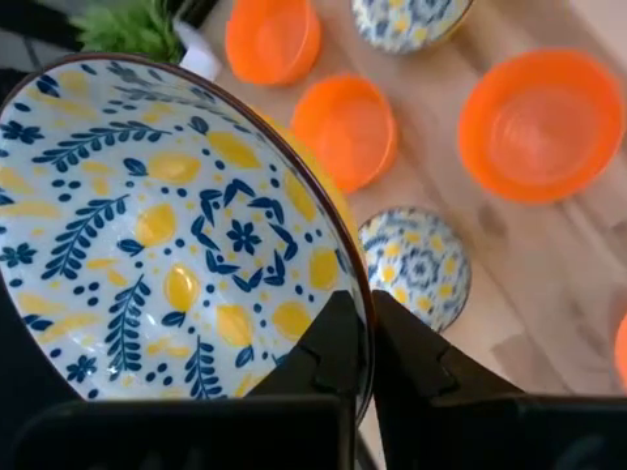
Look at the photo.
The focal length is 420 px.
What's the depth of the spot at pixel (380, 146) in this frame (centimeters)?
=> About 45.1cm
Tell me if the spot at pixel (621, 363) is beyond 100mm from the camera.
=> Yes
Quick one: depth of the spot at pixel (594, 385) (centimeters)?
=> About 35.2cm
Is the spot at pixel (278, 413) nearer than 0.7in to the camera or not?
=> No
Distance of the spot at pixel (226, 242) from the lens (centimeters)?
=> About 15.6cm
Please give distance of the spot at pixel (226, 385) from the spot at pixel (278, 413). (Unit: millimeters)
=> About 127mm
